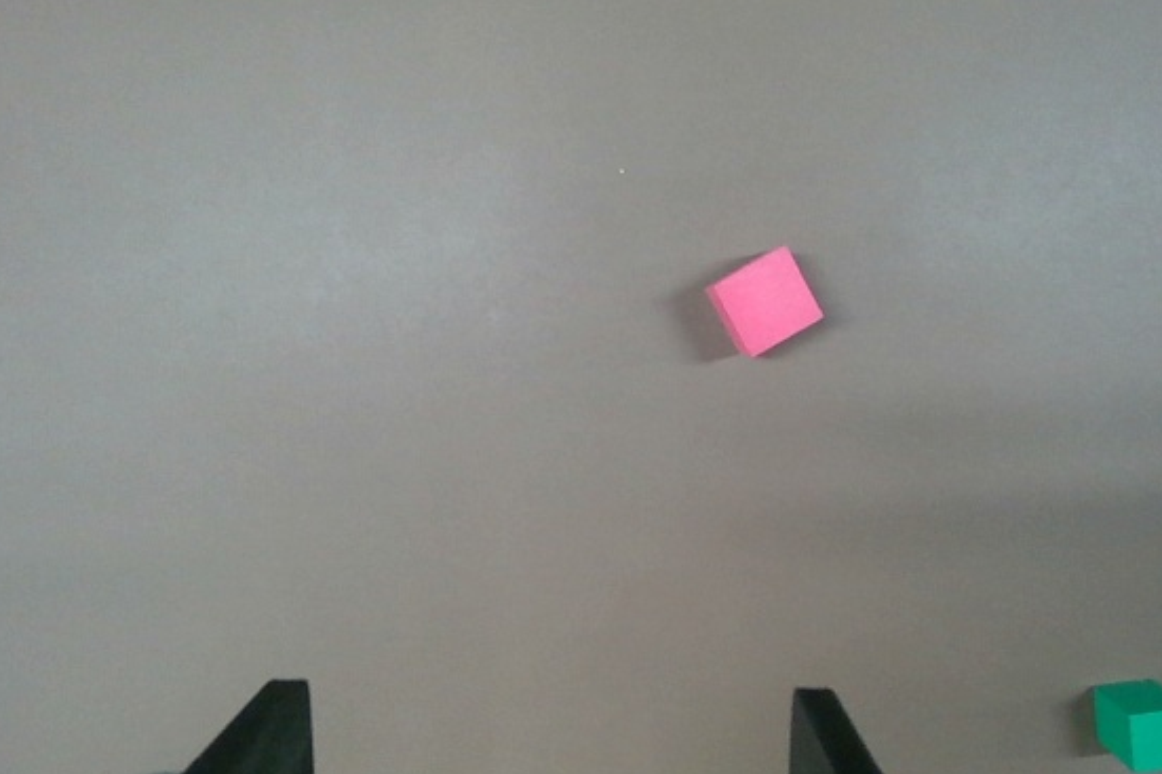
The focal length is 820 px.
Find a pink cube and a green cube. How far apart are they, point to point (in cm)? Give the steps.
Pink cube: at (766, 300), depth ≈ 58.6 cm
Green cube: at (1146, 724), depth ≈ 63.3 cm
Gap across the image ≈ 44.6 cm
Depth gap = 63.3 − 58.6 = 4.7 cm
Straight-line distance = √(gap across the image² + depth gap²) = √(44.6² + 4.7²) = 44.8 cm
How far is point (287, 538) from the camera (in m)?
0.686
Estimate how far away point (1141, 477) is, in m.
0.654
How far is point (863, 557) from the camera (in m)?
0.671
